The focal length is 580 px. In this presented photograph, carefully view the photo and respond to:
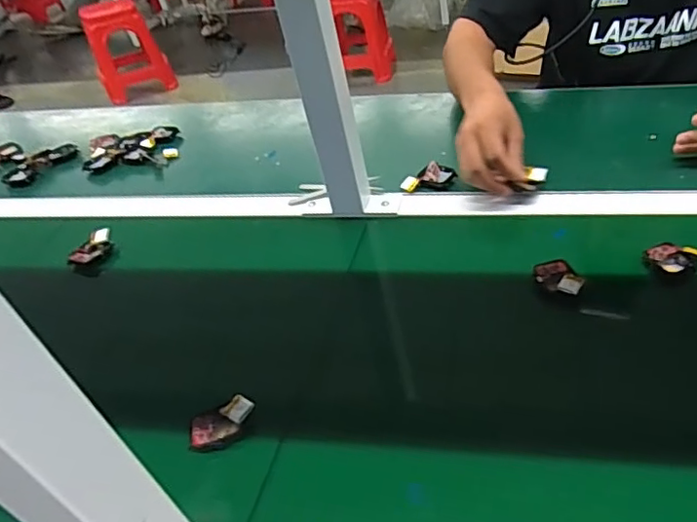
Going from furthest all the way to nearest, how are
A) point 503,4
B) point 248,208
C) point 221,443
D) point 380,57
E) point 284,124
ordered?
1. point 380,57
2. point 284,124
3. point 503,4
4. point 248,208
5. point 221,443

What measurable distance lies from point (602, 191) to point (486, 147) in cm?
14.8

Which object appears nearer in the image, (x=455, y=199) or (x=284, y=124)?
(x=455, y=199)

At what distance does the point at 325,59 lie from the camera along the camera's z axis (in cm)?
58.7

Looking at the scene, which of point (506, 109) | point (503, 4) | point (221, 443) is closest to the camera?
point (221, 443)

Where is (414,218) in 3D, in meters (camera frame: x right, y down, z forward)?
(0.081, -0.050, 0.686)

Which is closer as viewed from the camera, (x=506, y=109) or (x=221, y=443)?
(x=221, y=443)

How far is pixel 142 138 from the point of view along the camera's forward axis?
95.3cm

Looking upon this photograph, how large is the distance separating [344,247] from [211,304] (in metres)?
0.196

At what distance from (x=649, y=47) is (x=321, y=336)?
0.669 metres

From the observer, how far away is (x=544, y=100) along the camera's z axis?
0.983 metres

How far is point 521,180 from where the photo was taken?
2.119 ft

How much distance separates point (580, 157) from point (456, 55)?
9.33 inches

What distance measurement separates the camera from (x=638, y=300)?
0.580 meters

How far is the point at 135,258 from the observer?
0.750 m

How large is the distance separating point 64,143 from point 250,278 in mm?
417

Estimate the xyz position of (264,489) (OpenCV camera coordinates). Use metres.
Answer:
(-0.060, 0.171, 0.441)

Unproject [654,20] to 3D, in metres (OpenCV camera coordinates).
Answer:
(0.464, -0.367, 0.823)

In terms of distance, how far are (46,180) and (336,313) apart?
1.537ft

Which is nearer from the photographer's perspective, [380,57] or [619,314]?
[619,314]

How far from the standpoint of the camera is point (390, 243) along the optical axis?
69.9 centimetres

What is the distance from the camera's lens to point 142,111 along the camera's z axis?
3.498ft

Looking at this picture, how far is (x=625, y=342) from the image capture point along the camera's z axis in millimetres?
596
